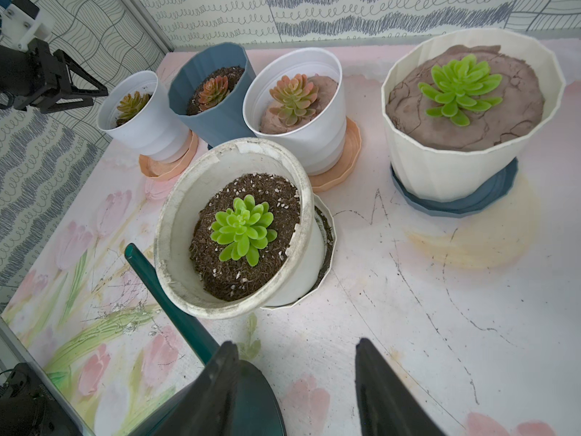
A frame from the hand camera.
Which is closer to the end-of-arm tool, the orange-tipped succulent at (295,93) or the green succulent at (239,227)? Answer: The green succulent
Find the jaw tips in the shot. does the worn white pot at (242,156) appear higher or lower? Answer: Higher
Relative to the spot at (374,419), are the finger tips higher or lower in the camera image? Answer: Higher
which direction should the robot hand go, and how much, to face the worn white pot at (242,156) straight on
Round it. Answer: Left by 6 cm, then up by 2 cm
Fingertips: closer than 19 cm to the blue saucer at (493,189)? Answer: No
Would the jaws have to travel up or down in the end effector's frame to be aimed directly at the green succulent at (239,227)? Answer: Down
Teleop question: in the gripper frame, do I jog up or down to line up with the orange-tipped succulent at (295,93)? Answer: Up
